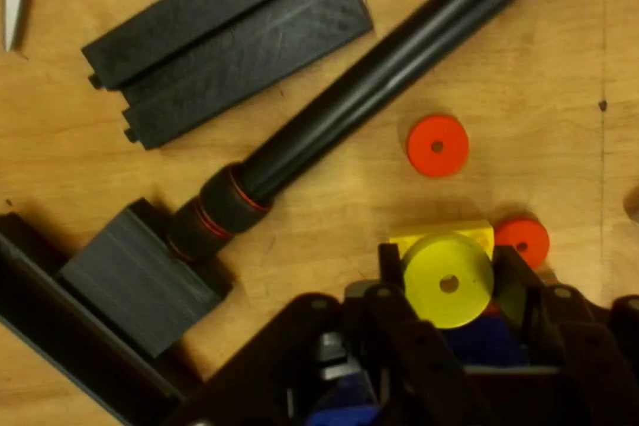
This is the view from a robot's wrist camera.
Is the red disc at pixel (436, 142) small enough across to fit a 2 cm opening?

No.

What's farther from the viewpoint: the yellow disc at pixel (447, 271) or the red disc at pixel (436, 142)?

The red disc.

